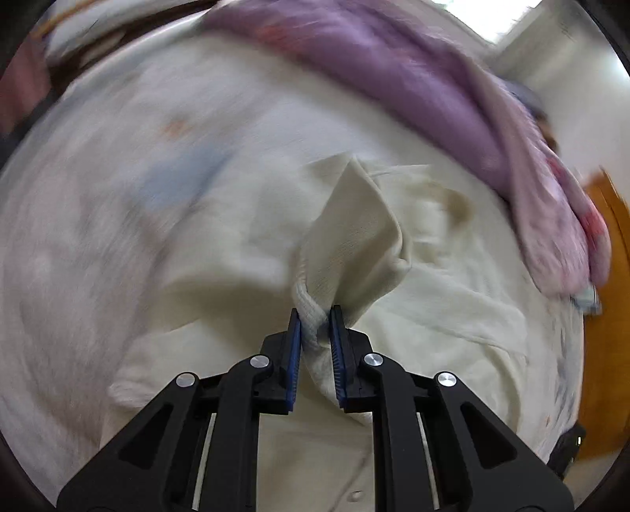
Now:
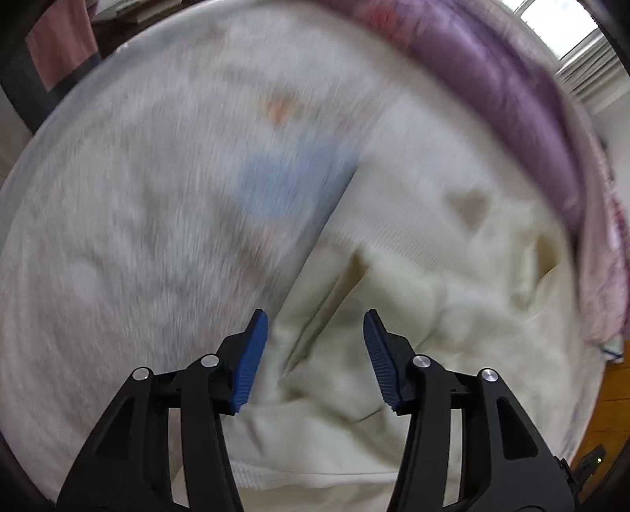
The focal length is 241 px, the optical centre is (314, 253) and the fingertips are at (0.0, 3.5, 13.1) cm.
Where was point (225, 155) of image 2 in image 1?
[133, 168]
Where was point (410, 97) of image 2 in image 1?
[293, 97]
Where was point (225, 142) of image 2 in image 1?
[134, 158]
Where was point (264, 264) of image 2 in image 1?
[158, 234]
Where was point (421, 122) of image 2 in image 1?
[299, 115]
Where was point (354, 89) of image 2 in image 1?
[240, 101]
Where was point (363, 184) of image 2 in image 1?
[229, 170]
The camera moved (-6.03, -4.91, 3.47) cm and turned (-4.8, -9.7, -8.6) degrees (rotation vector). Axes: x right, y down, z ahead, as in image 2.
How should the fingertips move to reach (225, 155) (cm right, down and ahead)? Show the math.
Same point in image 1: (133, 168)
Lens distortion: too large to triangulate
Depth by eye: about 14.3 cm
Right of the camera: about -5.9 cm
Down from the camera: about -6.5 cm
From the fingertips = (right, down, depth) - fingertips = (-5.9, -6.5, 14.3) - (0.0, 3.5, 13.1) = (-5.9, -10.0, 1.2) cm
Would the fingertips close on that exact spot? no
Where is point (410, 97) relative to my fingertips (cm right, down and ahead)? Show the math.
Same point in image 1: (293, 97)
Lens distortion: too large to triangulate
Depth by eye: about 21.5 cm
Right of the camera: about 10.8 cm
Down from the camera: about -17.6 cm
From the fingertips = (right, down, depth) - fingertips = (10.8, -17.6, 21.5) - (0.0, 3.5, 13.1) = (10.8, -21.1, 8.4) cm
Would the fingertips close on that exact spot? no
